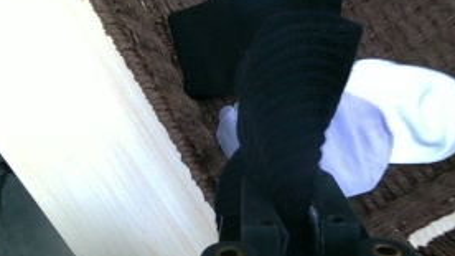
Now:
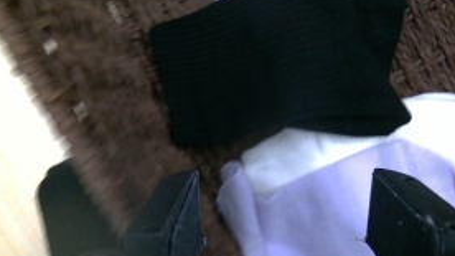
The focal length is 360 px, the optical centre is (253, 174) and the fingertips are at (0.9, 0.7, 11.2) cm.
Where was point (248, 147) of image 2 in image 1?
[237, 100]
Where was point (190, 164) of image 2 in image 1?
[197, 109]
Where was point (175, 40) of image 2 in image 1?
[186, 24]
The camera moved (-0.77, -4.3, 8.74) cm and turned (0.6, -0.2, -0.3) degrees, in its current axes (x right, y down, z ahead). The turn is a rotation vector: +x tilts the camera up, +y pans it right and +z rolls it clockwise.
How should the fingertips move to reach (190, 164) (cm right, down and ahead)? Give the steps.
Match in image 1: (197, 109)
Lens distortion: small
With the camera's turn undone = (197, 109) rotated by (-0.6, 0.2, 0.3) degrees = (199, 113)
Disparity in y = 113 - 164 = -51 px
Pixels from centre = 113 - 174 = -61 px
Depth = (focal length · move down - pixels from centre · move ahead) / disparity = (360 · (-4.3) - (-61) · 8.74) / (-51) = (-1548 - (-533.14)) / (-51) = -1014.86 / (-51) = 19.9 cm
Right of the camera = (x - centre x) · depth / focal length = (190 - 253) · 19.9 / 360 = -3.5 cm
Down from the camera = (y - centre y) · depth / focal length = (164 - 174) · 19.9 / 360 = -0.6 cm
Offset = (right, down, depth) - fingertips = (-3.5, -0.6, 19.9) - (0.9, 0.7, 11.2) = (-4.4, -1.3, 8.7) cm
Would the fingertips close on that exact spot? no
